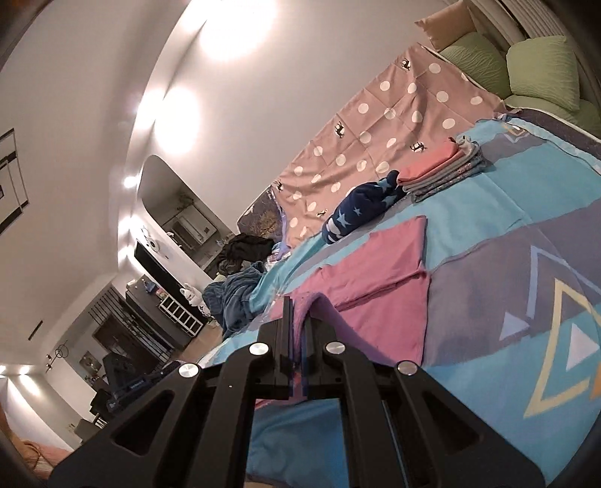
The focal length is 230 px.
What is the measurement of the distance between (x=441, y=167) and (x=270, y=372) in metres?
0.525

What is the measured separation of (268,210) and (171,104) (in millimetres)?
1453

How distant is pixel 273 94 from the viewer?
134.1 centimetres

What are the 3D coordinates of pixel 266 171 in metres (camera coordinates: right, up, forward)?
(-0.243, 0.549, 1.679)

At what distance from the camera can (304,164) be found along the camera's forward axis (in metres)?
1.428

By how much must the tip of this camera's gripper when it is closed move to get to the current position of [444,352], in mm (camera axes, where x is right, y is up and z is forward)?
(152, -78, 58)

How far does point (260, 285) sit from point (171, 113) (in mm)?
1848

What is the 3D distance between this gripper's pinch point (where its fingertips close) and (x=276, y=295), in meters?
0.957

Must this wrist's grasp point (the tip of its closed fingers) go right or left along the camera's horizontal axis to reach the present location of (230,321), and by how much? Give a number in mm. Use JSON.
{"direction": "left", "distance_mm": 370}

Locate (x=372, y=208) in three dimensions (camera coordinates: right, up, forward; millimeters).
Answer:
(193, 93, 581)

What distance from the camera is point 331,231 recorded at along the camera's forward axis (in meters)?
0.785

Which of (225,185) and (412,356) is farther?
(225,185)

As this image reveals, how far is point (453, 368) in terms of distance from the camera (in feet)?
0.540

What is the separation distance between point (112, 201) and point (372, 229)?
3.206 meters

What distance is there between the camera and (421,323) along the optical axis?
0.239 meters

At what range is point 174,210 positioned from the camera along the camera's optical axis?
3.751 m

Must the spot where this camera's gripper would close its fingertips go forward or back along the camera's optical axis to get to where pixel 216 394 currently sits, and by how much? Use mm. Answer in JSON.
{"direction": "back", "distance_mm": 76}

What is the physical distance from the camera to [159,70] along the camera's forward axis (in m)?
1.264

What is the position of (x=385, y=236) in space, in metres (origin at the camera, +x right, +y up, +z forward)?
(0.186, 0.016, 0.466)

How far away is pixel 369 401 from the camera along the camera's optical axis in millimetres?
51

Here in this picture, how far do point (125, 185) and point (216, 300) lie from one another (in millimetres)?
2181

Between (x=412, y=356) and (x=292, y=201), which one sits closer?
(x=412, y=356)

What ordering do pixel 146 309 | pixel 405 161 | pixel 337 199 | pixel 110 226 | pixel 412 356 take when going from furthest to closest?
pixel 146 309, pixel 110 226, pixel 337 199, pixel 405 161, pixel 412 356

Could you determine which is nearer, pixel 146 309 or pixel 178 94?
pixel 178 94

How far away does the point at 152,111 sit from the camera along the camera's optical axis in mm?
1663

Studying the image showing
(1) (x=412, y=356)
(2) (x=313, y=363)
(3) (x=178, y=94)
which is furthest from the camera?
(3) (x=178, y=94)

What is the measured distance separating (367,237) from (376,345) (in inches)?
12.92
